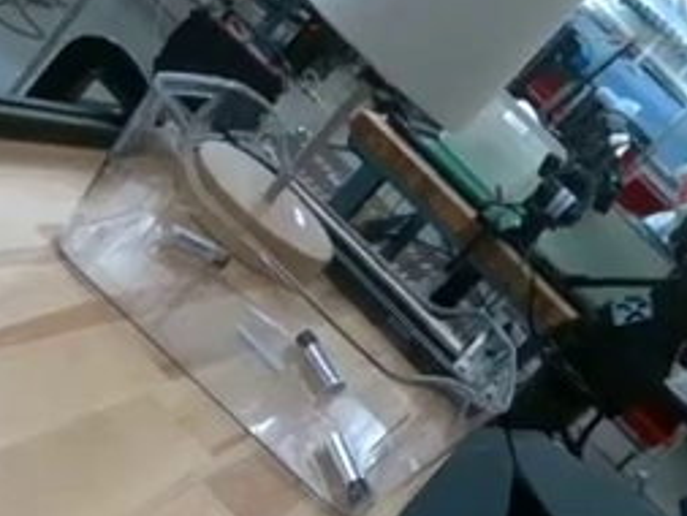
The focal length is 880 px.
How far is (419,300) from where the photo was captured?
907mm

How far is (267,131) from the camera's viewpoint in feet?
2.585

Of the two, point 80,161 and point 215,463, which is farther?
point 80,161

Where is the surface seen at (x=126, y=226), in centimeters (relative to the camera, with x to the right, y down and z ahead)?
(-11.6, -1.6, 49.4)

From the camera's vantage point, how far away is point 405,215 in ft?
6.888

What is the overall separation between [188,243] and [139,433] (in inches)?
8.89

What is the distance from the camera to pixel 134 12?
14.730ft

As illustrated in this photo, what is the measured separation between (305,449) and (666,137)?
4455 millimetres

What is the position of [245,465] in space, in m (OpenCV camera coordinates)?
(-0.049, 0.106, 0.449)

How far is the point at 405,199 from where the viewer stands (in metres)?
2.041

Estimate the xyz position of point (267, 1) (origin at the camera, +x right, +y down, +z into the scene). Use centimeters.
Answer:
(-40.7, -142.7, 510.7)

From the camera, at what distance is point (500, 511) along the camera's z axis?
7.9 centimetres

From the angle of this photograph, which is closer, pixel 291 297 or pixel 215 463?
pixel 215 463

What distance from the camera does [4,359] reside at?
387 millimetres

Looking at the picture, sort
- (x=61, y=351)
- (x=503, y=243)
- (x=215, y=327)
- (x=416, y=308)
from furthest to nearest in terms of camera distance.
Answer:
1. (x=503, y=243)
2. (x=416, y=308)
3. (x=215, y=327)
4. (x=61, y=351)

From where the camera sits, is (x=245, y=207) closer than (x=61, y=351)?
No

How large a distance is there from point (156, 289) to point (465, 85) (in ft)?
0.894

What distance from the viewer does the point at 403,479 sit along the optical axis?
0.565 metres

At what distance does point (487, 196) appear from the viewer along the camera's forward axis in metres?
1.997

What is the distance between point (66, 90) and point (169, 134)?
26.9 cm

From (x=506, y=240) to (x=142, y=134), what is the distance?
1.571 meters

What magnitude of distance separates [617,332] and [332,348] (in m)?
0.241

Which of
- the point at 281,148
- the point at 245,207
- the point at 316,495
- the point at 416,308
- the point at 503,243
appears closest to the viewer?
the point at 316,495
